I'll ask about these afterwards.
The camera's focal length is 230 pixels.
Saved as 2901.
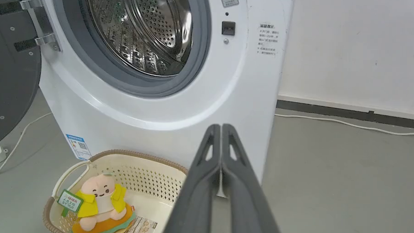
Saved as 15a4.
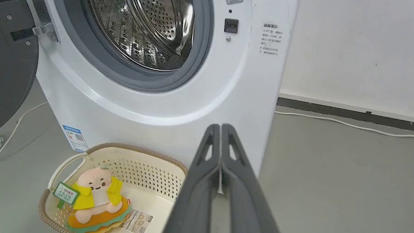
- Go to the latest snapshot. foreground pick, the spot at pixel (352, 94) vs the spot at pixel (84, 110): the spot at pixel (84, 110)
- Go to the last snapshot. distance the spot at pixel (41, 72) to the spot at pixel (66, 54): 10.5 cm
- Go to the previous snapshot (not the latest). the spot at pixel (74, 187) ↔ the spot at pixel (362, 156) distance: 88.9 cm
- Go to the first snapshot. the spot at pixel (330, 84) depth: 87.2 cm
